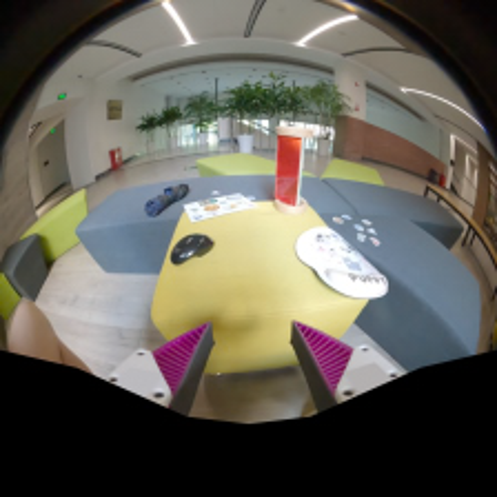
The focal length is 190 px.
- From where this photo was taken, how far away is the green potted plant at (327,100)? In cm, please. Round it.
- 302 centimetres
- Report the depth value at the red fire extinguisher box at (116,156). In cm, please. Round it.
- 387 centimetres
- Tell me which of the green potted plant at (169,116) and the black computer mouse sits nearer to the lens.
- the black computer mouse
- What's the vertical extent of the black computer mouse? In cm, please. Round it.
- 2 centimetres
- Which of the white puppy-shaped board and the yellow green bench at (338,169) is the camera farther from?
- the yellow green bench
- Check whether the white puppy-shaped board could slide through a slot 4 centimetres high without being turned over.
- yes
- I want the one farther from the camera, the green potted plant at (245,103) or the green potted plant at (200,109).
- the green potted plant at (200,109)
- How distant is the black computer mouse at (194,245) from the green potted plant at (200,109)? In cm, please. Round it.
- 617 centimetres
